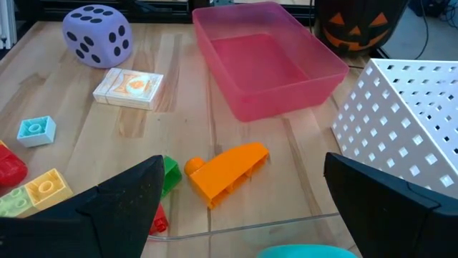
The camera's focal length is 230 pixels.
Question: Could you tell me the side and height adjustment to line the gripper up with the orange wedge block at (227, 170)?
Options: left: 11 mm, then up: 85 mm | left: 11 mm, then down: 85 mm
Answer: left: 11 mm, then down: 85 mm

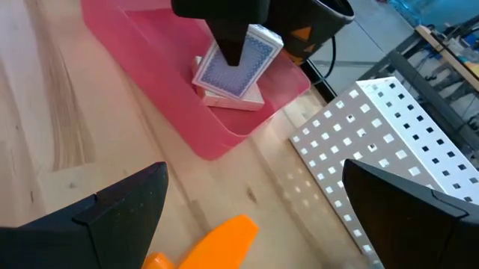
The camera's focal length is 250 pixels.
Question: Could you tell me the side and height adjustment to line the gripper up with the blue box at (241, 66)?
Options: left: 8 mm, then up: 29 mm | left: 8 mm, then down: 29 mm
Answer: left: 8 mm, then up: 29 mm

